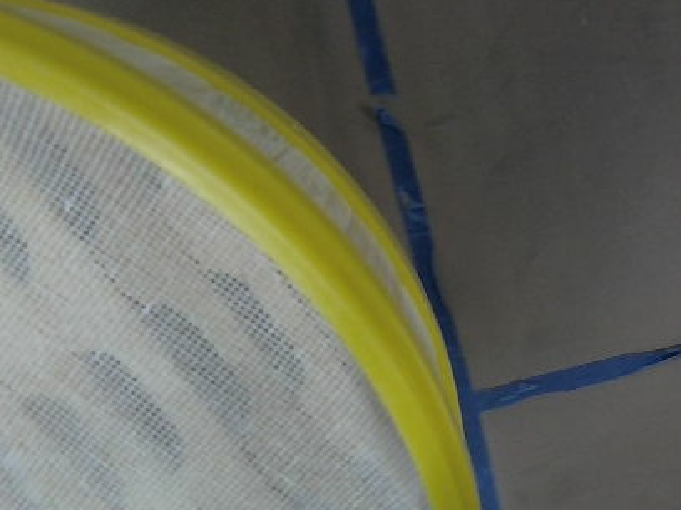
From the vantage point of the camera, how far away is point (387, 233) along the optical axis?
0.149 m

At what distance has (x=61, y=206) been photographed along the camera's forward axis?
0.151 meters

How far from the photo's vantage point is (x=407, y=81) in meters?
0.314

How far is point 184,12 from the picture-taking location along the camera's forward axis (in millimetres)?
315

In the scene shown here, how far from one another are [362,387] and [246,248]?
0.118ft

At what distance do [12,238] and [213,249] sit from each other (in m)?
0.039

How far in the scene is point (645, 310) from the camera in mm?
319

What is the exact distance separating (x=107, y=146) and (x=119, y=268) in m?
0.024

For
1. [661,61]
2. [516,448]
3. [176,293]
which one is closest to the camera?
[176,293]

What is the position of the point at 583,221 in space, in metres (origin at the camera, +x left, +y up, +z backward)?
(-0.100, 0.014, -0.316)

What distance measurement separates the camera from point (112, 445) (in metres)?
0.168

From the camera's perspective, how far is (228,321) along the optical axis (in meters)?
0.155

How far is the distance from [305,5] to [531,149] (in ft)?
0.348

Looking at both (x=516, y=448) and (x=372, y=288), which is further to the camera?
(x=516, y=448)

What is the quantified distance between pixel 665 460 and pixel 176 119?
0.959 ft

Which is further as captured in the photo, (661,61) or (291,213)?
(661,61)

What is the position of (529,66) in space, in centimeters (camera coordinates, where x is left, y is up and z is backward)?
(-7.5, 7.5, -31.0)

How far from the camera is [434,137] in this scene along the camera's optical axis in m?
0.316

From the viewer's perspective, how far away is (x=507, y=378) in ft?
1.073

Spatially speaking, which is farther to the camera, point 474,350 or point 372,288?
point 474,350

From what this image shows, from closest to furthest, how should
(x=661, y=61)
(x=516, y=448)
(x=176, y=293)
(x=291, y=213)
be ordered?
1. (x=291, y=213)
2. (x=176, y=293)
3. (x=661, y=61)
4. (x=516, y=448)

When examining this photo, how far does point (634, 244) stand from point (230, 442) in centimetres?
21.4

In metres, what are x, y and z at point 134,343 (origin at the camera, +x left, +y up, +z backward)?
(0.041, -0.018, -0.159)
